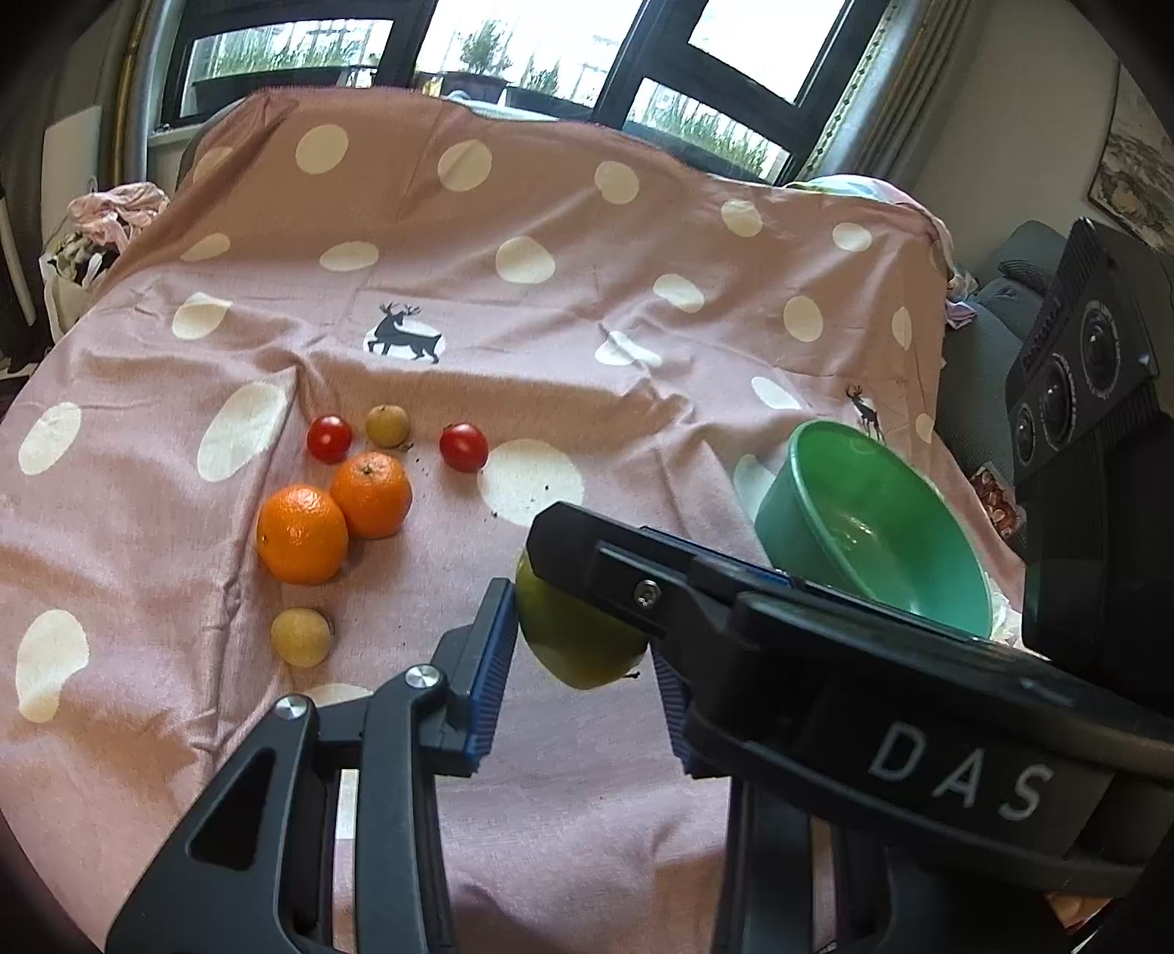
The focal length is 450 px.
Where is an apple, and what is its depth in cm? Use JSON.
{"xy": [580, 646], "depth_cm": 9.9}
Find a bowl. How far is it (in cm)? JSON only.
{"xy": [793, 507], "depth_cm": 22.7}
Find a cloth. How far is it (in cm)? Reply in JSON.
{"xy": [588, 309], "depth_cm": 43.7}
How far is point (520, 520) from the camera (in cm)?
24.9
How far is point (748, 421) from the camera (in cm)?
36.3
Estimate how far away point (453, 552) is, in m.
0.220
